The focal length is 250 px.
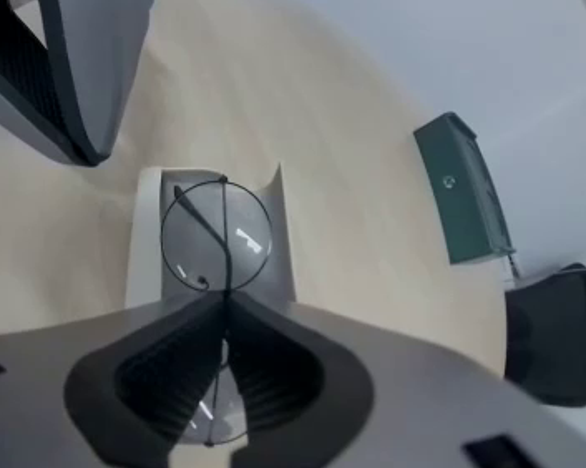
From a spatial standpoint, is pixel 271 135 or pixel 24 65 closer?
pixel 24 65

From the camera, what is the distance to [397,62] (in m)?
0.666

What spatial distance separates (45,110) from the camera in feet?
0.174

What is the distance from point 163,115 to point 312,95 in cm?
19.6

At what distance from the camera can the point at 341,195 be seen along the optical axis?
263mm

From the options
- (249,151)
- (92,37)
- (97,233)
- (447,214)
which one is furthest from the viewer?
(447,214)

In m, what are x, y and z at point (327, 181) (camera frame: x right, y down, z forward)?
(0.036, -0.052, 0.256)

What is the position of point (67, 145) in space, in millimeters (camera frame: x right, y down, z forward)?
(-84, -30, 65)

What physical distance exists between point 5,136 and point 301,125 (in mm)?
266

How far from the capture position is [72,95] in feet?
0.167

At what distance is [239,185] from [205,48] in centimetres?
15.8

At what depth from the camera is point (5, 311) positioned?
0.273 feet

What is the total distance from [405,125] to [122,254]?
485mm

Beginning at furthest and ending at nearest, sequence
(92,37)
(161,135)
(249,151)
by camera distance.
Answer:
(249,151) → (161,135) → (92,37)

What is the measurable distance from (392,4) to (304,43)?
0.501m

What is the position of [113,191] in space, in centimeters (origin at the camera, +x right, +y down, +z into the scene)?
(-11.2, -2.2, 13.1)

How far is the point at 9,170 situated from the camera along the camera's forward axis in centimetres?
8.8

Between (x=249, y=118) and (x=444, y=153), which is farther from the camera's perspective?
(x=444, y=153)

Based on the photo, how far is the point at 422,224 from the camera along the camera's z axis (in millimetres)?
358

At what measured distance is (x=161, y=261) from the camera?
0.130 m

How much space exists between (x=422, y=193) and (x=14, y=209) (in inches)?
18.52

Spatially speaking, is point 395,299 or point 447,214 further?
point 447,214

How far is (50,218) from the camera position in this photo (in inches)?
4.13
